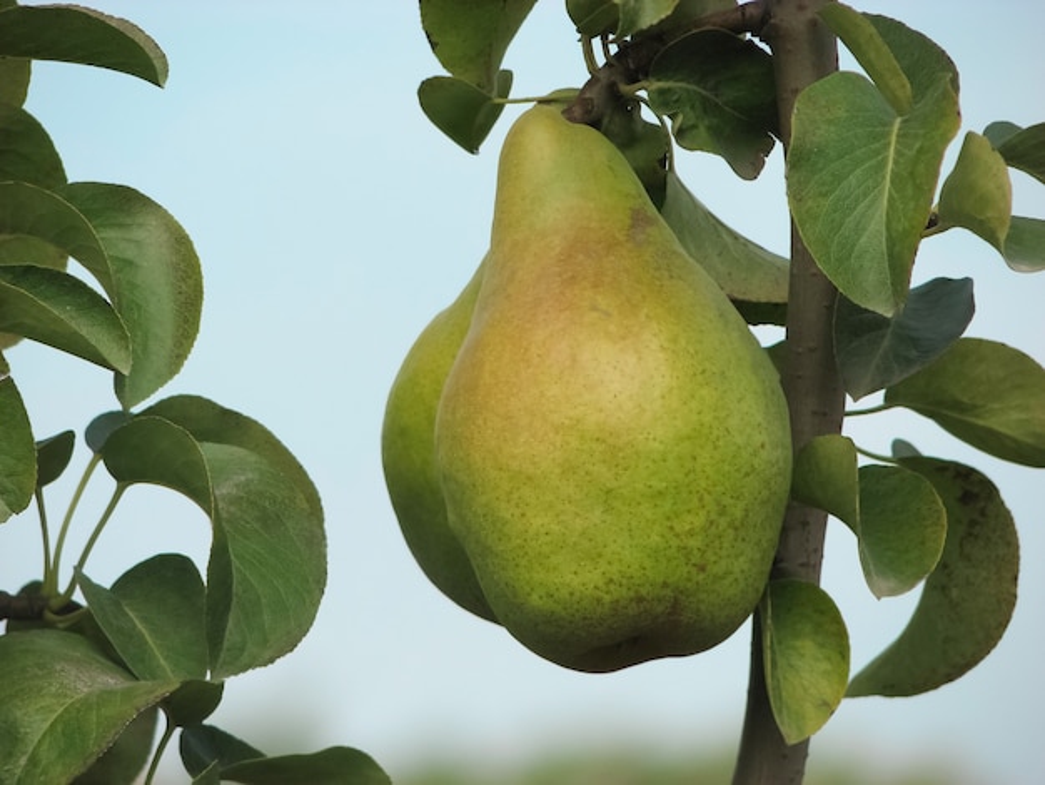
The physical length of the green pear at [605, 421] comes to roughly 10 centimetres.
The true length of the leaf stem at [65, 525], not its pixel size, is 3 centimetres.
The width across the green pear at [605, 421] works out to 6 centimetres.
Between the leaf stem at [65, 525] and the green leaf at [870, 171], the lens is nearest to the green leaf.
